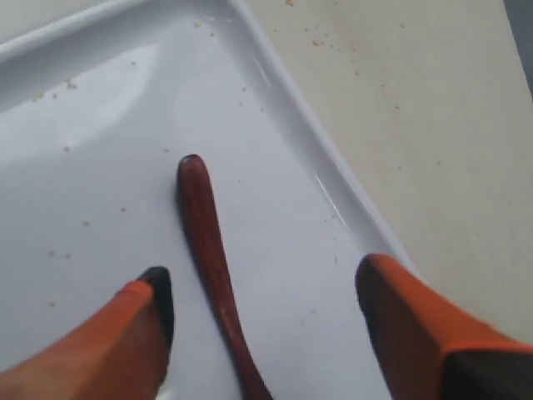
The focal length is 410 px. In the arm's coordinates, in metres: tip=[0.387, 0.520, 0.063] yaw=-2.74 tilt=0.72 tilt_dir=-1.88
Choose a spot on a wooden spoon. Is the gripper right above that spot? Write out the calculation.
Wooden spoon: at (205, 225)
Spot straight below the gripper: (184, 281)
Gap right in the picture: about 0.006 m
Gap up in the picture: about 0.025 m
Picture right, in the arm's axes = (cos(yaw), sin(yaw)) = (cos(-2.74), sin(-2.74)) = (-0.920, -0.391)
Picture up, in the arm's axes = (-sin(yaw), cos(yaw)) = (0.391, -0.920)
Move = gap right * picture right + gap up * picture up = 0.006 * (-0.920, -0.391) + 0.025 * (0.391, -0.920) = (0.004, -0.025) m
New position = tip + move = (0.387, 0.520) + (0.004, -0.025) = (0.391, 0.495) m
Distance to move = sqrt(0.004^2 + (-0.025)^2) = 0.025 m
Lined up (within 0.02 m)? 0.025 >= 0.02, so no
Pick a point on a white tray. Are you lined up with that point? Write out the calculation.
White tray: at (100, 125)
Spot straight below the gripper: (184, 281)
Gap right in the picture: about -0.040 m
Gap up in the picture: about 0.065 m
Picture right, in the arm's axes = (cos(yaw), sin(yaw)) = (cos(-2.74), sin(-2.74)) = (-0.920, -0.391)
Picture up, in the arm's axes = (-sin(yaw), cos(yaw)) = (0.391, -0.920)
Move = gap right * picture right + gap up * picture up = -0.040 * (-0.920, -0.391) + 0.065 * (0.391, -0.920) = (0.062, -0.044) m
New position = tip + move = (0.387, 0.520) + (0.062, -0.044) = (0.449, 0.476) m
Distance to move = sqrt(0.062^2 + (-0.044)^2) = 0.076 m
Lined up (within 0.02 m)? 0.076 >= 0.02, so no
